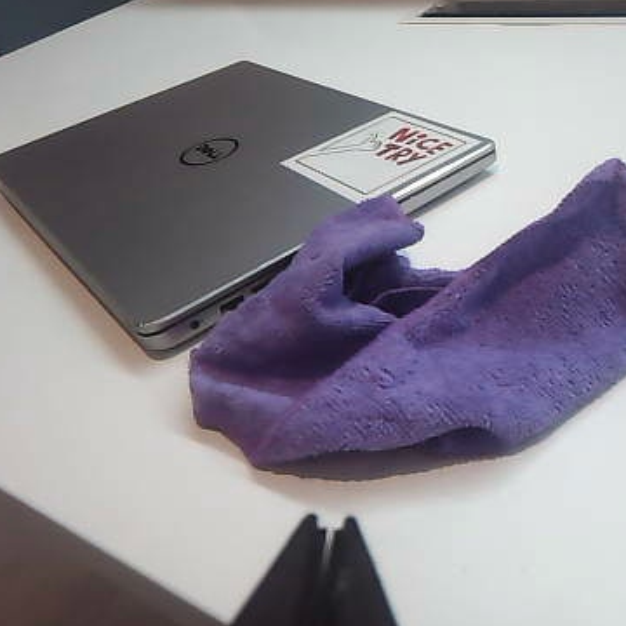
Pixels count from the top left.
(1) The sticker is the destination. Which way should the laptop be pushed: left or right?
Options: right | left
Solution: right
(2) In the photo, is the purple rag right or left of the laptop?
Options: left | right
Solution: right
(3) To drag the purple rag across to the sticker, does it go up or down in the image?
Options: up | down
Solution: up
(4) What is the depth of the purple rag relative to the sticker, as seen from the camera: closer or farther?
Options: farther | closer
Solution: closer
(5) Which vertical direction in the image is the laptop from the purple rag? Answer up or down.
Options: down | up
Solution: up
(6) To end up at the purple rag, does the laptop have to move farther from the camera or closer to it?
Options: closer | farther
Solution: closer
